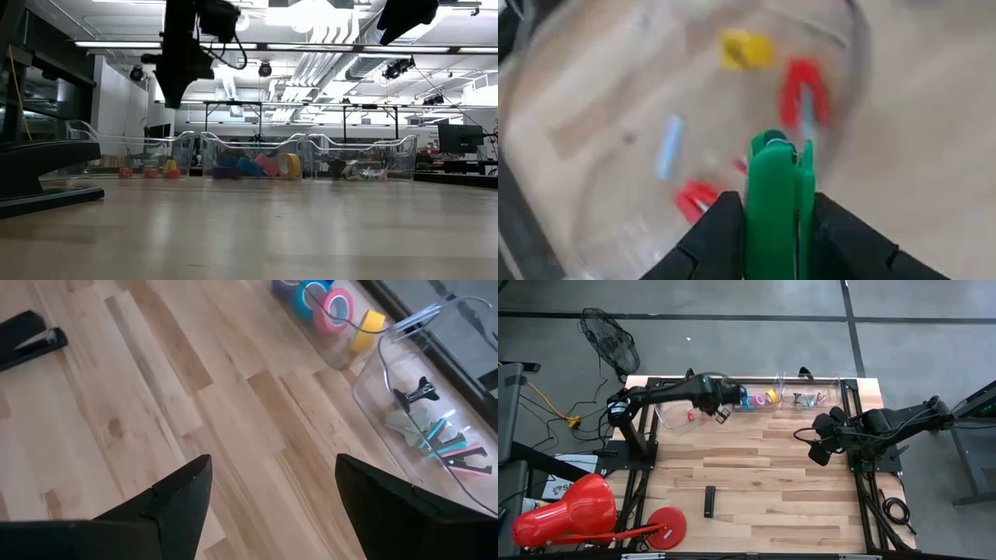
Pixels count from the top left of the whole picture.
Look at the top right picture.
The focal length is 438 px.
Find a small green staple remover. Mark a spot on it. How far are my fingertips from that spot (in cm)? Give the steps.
Where the fingertips would meet: pixel (771, 221), depth ≈ 11.0 cm
Small green staple remover: pixel (773, 229), depth ≈ 9.3 cm
Forward = object depth − fingertip depth = 9.3 − 11.0 = -1.7 cm
Right of the fingertips ≈ -0.1 cm
Down from the fingertips ≈ -0.1 cm
Distance = √(forward² + right² + down²) = √((-1.7)² + (-0.1)² + (-0.1)²) = 1.7 cm
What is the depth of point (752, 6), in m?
0.263
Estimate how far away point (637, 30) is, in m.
0.296
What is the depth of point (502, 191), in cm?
35.2
